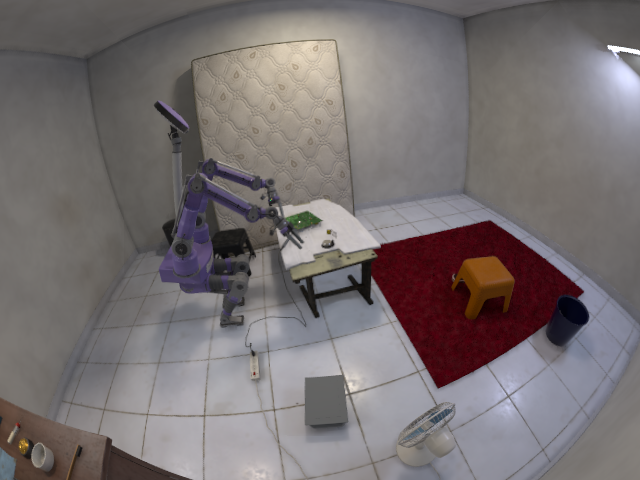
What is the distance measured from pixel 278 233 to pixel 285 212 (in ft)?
1.188

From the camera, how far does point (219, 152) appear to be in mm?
2081

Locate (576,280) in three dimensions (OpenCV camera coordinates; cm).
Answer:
(236.9, 37.4, 141.5)

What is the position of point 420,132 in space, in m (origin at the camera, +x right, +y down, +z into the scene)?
(1.237, -1.324, 2.716)

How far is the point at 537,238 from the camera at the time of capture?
6.736ft

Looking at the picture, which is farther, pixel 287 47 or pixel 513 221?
pixel 513 221

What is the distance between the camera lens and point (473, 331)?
4.296 ft

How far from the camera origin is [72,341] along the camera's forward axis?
48.06 inches

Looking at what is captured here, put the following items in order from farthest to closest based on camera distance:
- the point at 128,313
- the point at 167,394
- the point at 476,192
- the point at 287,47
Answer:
the point at 476,192, the point at 287,47, the point at 128,313, the point at 167,394

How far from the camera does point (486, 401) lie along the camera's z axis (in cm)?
90.9

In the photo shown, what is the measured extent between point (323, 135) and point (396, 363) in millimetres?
2027

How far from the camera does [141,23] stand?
52.26 inches

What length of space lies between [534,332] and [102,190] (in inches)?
163.04

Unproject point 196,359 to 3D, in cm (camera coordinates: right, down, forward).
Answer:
(-80.1, 77.5, 135.8)

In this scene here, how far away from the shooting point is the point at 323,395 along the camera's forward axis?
1.037 meters

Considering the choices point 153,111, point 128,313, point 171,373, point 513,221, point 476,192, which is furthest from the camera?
point 476,192

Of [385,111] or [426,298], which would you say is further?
[385,111]

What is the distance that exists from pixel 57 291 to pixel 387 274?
9.118ft

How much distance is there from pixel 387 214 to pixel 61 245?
11.225ft

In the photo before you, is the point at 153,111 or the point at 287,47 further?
the point at 153,111

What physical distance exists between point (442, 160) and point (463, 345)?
99.76 inches

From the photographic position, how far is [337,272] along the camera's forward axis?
203.9 cm

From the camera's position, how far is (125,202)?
7.686ft
